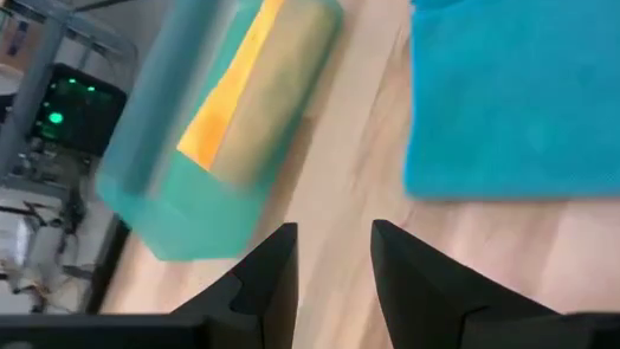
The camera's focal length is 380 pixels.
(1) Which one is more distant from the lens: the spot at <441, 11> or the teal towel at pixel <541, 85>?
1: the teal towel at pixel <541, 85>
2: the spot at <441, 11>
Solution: 2: the spot at <441, 11>
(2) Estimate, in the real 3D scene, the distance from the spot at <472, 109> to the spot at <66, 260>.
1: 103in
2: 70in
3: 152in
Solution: 1: 103in
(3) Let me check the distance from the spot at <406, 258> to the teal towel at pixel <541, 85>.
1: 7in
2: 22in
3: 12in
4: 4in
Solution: 1: 7in
